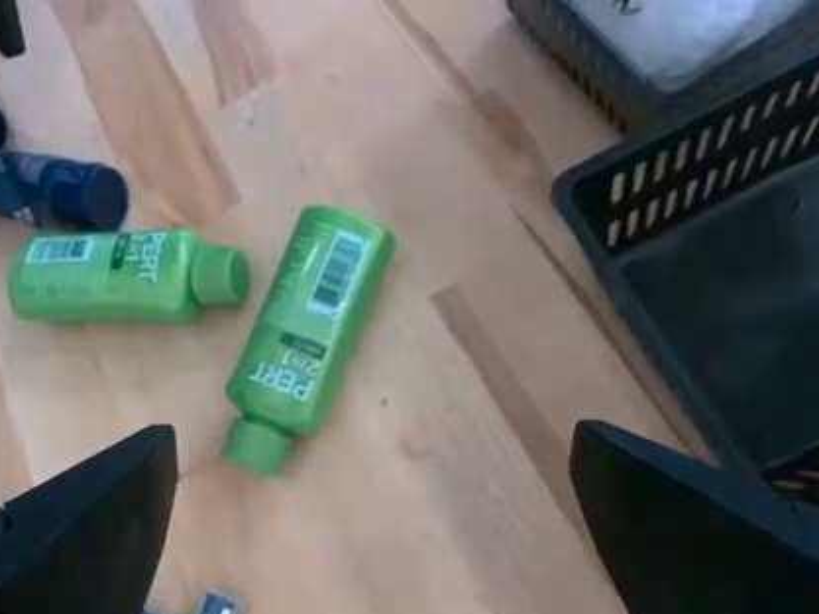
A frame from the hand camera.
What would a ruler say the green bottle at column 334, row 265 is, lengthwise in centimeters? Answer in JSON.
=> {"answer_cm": 9.6}
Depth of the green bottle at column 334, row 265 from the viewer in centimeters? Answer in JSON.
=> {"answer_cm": 22.4}
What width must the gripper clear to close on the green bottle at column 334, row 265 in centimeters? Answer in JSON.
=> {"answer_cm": 3.5}
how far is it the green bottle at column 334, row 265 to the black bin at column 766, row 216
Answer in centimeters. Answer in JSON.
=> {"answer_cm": 14.7}
